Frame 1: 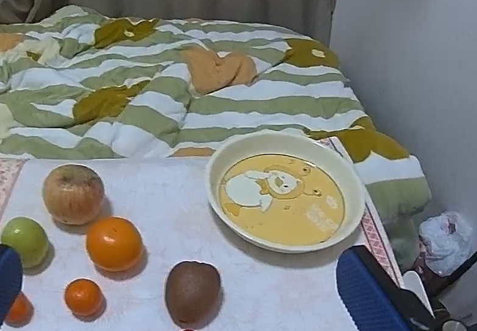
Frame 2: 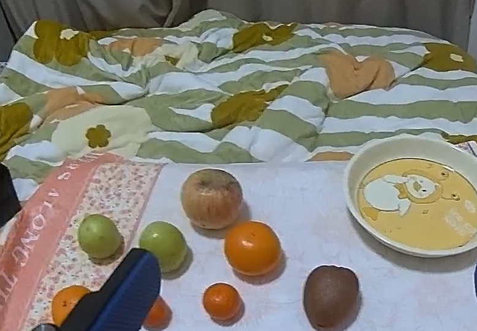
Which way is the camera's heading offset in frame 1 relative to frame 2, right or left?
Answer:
right
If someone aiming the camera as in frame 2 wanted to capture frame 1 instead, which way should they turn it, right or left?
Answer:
right
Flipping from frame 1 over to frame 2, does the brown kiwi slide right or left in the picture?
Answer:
right
